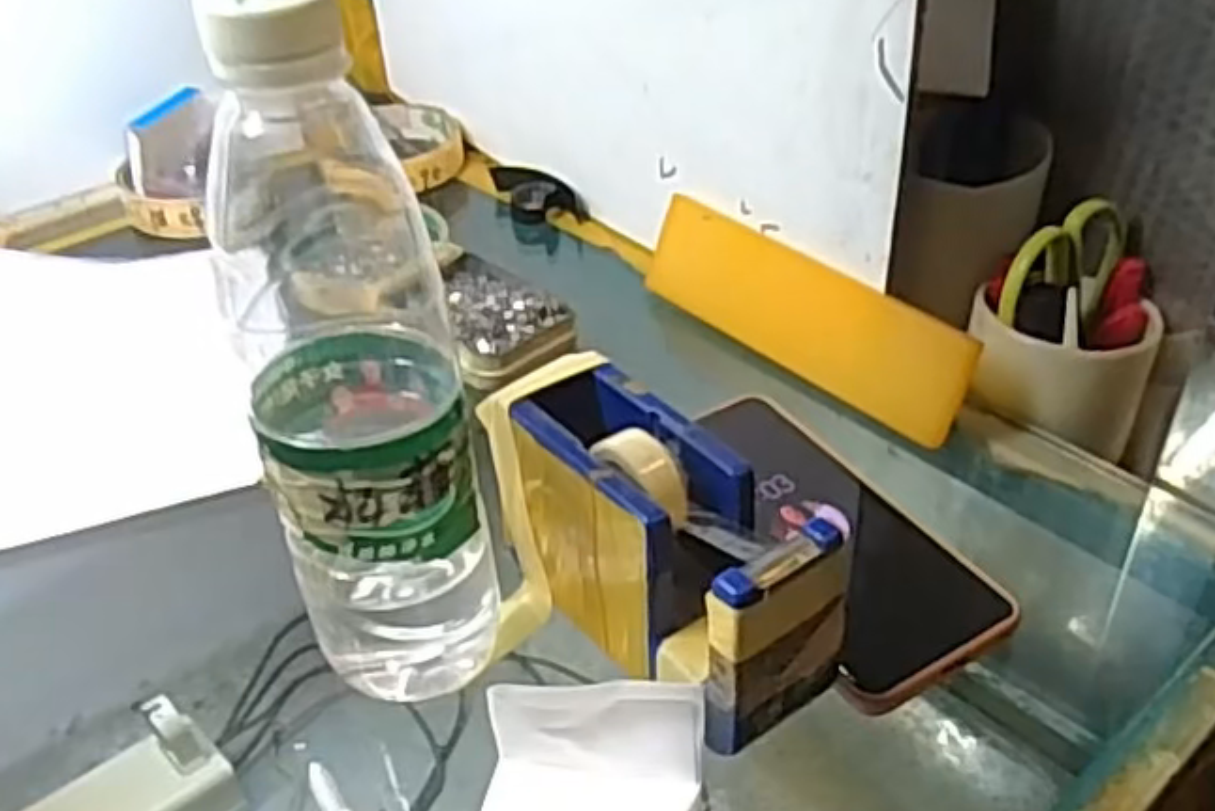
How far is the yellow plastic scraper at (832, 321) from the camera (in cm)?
54.0
